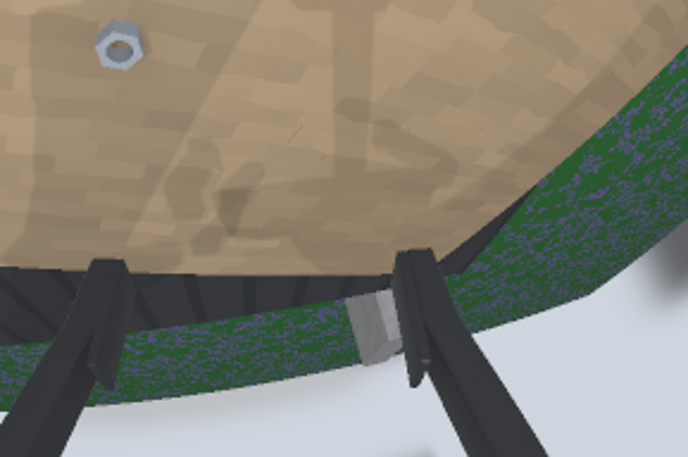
- distance gripper fingertips→the nut in inches? Digits only.
= 4.0
- Relative to the hand, does pixel (x=448, y=258) fall on the left or right?
= right
- whats the distance gripper tips -> pixel (x=203, y=132)
I need it in inches. Digits only.
= 4.3
- fingertips to pixel (x=448, y=258), forward component along the gripper's axis only in inches? Digits only.
= 8.2
